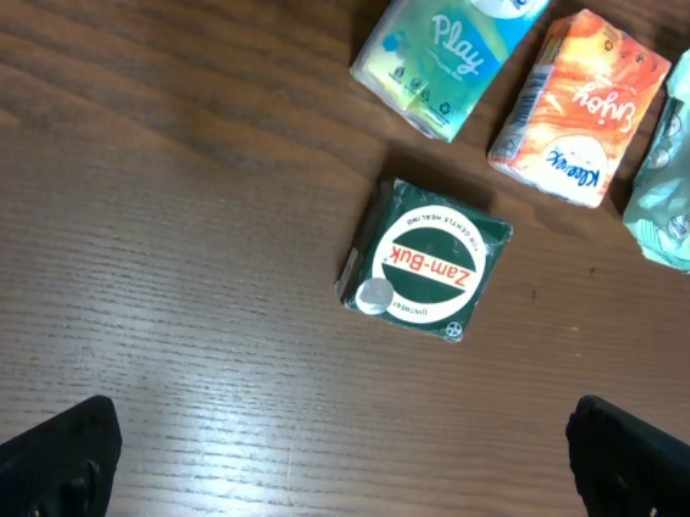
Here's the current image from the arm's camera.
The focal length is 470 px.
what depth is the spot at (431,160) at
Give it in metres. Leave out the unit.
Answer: 0.227
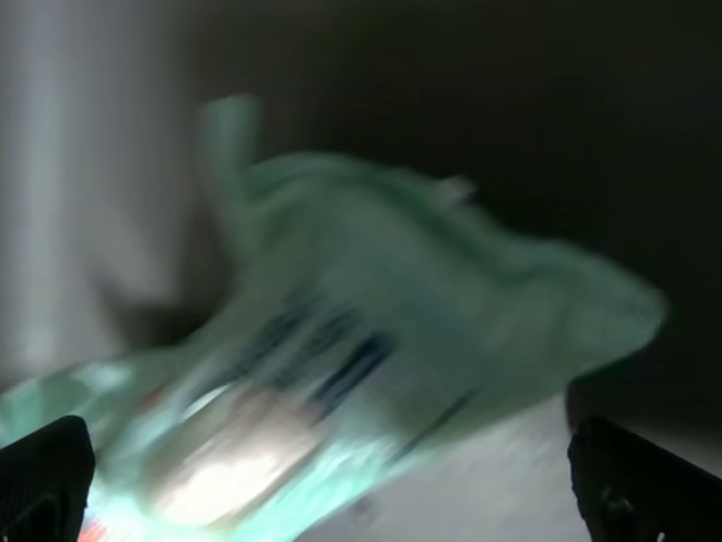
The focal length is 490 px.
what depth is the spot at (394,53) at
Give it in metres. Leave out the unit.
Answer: 0.095
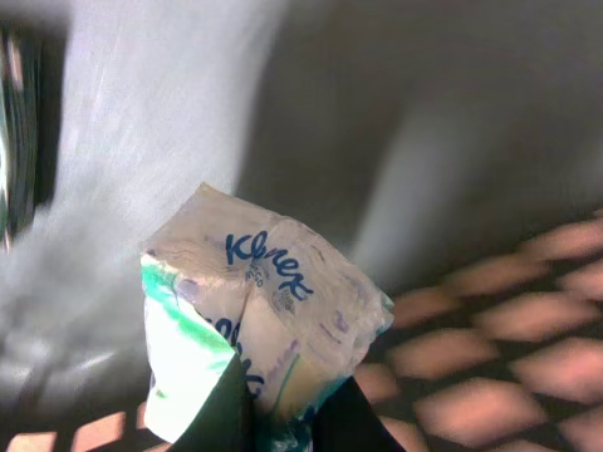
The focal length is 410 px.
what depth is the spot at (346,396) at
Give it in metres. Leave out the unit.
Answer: 0.069
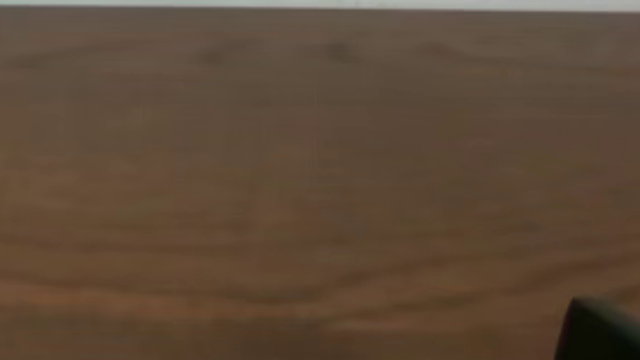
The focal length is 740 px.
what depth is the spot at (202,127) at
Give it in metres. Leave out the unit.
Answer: 0.442
